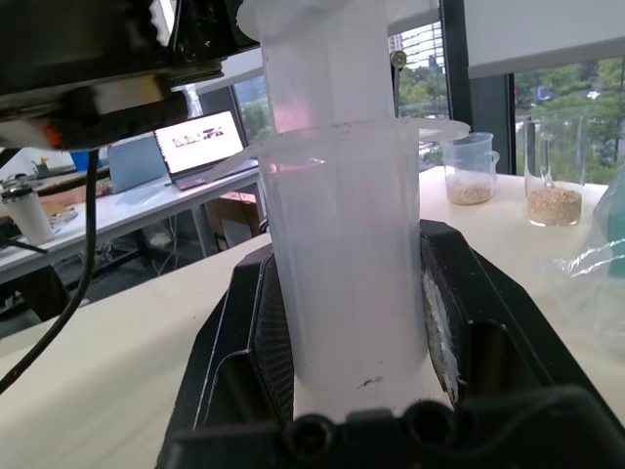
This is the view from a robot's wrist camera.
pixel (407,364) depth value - 8 centimeters
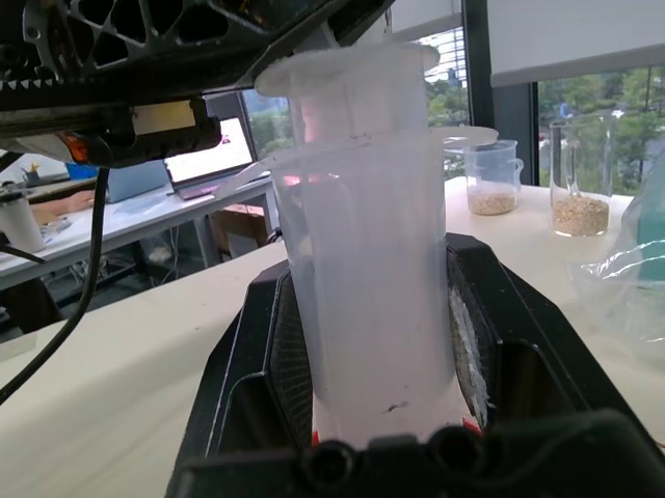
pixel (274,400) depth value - 6 centimeters
